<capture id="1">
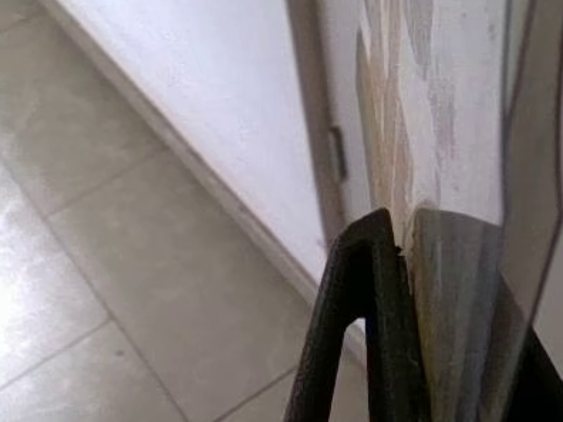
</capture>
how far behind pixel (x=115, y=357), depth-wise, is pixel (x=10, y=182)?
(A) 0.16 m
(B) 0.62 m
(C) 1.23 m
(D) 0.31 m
D
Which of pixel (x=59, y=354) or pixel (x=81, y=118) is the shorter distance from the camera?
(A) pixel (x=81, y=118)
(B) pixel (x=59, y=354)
B
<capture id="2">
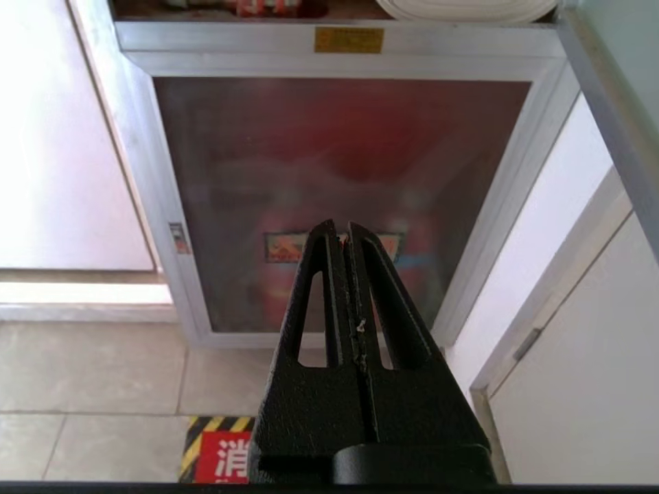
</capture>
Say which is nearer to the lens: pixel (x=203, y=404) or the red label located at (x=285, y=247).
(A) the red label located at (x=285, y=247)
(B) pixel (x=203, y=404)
A
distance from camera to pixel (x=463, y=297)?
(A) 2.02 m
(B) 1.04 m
B
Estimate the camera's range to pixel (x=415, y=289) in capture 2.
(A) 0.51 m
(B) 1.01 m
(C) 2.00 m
B
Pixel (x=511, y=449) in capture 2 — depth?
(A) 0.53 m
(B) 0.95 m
B
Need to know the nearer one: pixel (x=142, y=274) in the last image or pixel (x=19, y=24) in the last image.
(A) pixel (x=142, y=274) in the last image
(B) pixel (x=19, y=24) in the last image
B
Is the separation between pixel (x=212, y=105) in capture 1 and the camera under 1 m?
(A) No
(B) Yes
A
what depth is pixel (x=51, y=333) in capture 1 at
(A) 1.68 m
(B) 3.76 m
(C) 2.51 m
A
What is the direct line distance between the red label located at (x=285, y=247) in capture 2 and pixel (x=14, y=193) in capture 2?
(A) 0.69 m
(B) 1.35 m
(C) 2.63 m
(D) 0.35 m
A
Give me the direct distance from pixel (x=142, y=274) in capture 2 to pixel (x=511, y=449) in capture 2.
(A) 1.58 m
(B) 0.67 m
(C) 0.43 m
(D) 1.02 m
D
